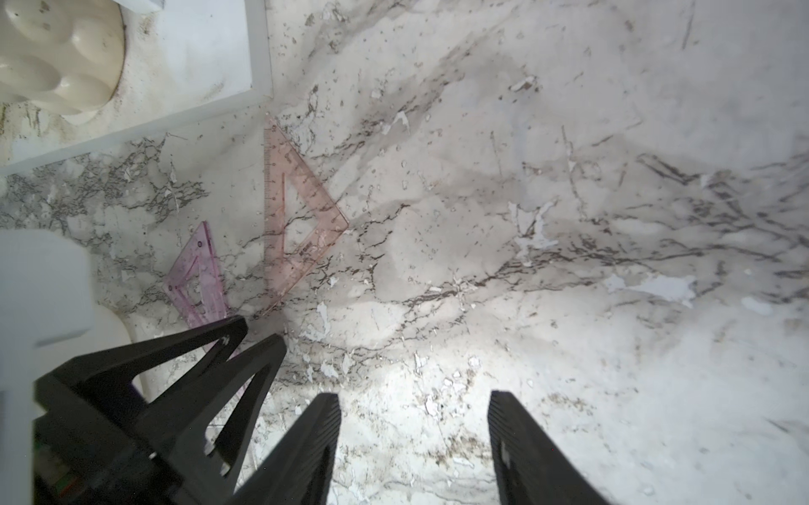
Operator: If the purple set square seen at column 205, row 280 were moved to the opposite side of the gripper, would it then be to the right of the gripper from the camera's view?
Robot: Yes
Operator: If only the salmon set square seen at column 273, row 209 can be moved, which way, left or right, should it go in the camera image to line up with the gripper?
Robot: Right
